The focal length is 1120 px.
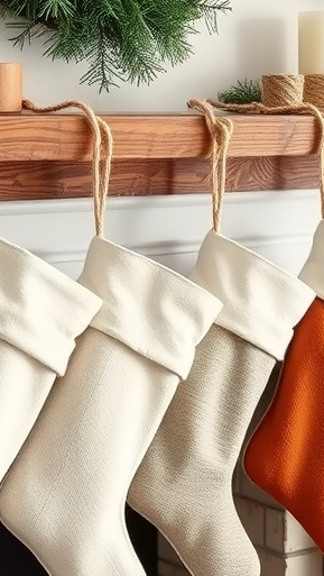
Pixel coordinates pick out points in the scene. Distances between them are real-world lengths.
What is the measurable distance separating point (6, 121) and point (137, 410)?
0.35m

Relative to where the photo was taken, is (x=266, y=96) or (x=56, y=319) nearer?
(x=56, y=319)

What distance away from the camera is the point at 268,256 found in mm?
1562

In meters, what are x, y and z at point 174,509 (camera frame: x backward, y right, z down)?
(-1.35, 0.01, 0.26)

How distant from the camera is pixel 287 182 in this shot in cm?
155

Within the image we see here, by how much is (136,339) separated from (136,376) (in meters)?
0.04

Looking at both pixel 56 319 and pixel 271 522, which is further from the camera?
pixel 271 522

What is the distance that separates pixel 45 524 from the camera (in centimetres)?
124

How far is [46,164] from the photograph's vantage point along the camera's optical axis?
1318 millimetres

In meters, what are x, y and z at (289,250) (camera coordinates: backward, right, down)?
(-1.58, 0.18, -0.05)

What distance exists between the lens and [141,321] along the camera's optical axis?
1256mm

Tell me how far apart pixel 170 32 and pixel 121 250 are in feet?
1.10

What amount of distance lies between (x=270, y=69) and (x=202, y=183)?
0.95ft

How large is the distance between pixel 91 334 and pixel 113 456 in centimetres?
14

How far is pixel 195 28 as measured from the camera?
1561 mm

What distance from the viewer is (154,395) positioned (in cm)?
127

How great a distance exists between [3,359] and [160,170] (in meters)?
0.37

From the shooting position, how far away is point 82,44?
1.39 m

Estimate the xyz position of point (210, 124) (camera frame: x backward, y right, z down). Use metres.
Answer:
(-1.32, 0.06, -0.19)

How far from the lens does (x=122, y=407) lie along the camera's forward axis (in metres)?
1.25

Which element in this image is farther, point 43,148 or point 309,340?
point 309,340
